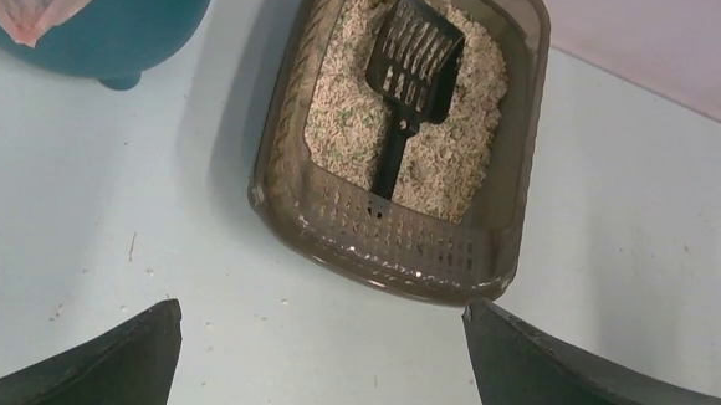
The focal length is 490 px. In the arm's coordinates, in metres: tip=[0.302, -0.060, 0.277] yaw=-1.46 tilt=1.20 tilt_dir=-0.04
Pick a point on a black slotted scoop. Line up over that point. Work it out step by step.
Black slotted scoop: at (415, 59)
Where the gripper would land: (201, 355)
Error right in the picture ≈ 0.191 m
Error up in the picture ≈ 0.303 m
Picture right, in the arm's axes = (cos(yaw), sin(yaw)) = (cos(-1.46), sin(-1.46)) = (0.111, -0.994)
Picture up, in the arm's axes = (-sin(yaw), cos(yaw)) = (0.994, 0.111)
Move = error right × picture right + error up × picture up = 0.191 × (0.111, -0.994) + 0.303 × (0.994, 0.111) = (0.322, -0.156) m
Target = tip + move = (0.302, -0.060) + (0.322, -0.156) = (0.624, -0.216) m
Length of the move = √(0.322² + (-0.156)²) = 0.358 m
Lined up already (within 0.02 m)? 0.358 ≥ 0.02, so no
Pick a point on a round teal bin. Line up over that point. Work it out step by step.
Round teal bin: at (151, 11)
Where the gripper would land: (201, 355)
Error right in the picture ≈ -0.064 m
Error up in the picture ≈ 0.216 m
Picture right, in the arm's axes = (cos(yaw), sin(yaw)) = (cos(-1.46), sin(-1.46)) = (0.111, -0.994)
Picture up, in the arm's axes = (-sin(yaw), cos(yaw)) = (0.994, 0.111)
Move = error right × picture right + error up × picture up = -0.064 × (0.111, -0.994) + 0.216 × (0.994, 0.111) = (0.208, 0.088) m
Target = tip + move = (0.302, -0.060) + (0.208, 0.088) = (0.510, 0.028) m
Length of the move = √(0.208² + 0.088²) = 0.226 m
Lined up already (within 0.02 m)? 0.226 ≥ 0.02, so no
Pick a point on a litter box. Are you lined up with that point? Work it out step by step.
Litter box: at (379, 242)
Where the gripper would land: (201, 355)
Error right in the picture ≈ 0.123 m
Error up in the picture ≈ 0.086 m
Picture right, in the arm's axes = (cos(yaw), sin(yaw)) = (cos(-1.46), sin(-1.46)) = (0.111, -0.994)
Picture up, in the arm's axes = (-sin(yaw), cos(yaw)) = (0.994, 0.111)
Move = error right × picture right + error up × picture up = 0.123 × (0.111, -0.994) + 0.086 × (0.994, 0.111) = (0.099, -0.113) m
Target = tip + move = (0.302, -0.060) + (0.099, -0.113) = (0.401, -0.173) m
Length of the move = √(0.099² + (-0.113)²) = 0.150 m
Lined up (within 0.02 m)? 0.150 ≥ 0.02, so no
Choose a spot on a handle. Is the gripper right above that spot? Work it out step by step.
Handle: at (404, 124)
Where the gripper would land: (201, 355)
Error right in the picture ≈ 0.178 m
Error up in the picture ≈ 0.227 m
Picture right, in the arm's axes = (cos(yaw), sin(yaw)) = (cos(-1.46), sin(-1.46)) = (0.111, -0.994)
Picture up, in the arm's axes = (-sin(yaw), cos(yaw)) = (0.994, 0.111)
Move = error right × picture right + error up × picture up = 0.178 × (0.111, -0.994) + 0.227 × (0.994, 0.111) = (0.245, -0.152) m
Target = tip + move = (0.302, -0.060) + (0.245, -0.152) = (0.547, -0.212) m
Length of the move = √(0.245² + (-0.152)²) = 0.288 m
Lined up (within 0.02 m)? 0.288 ≥ 0.02, so no
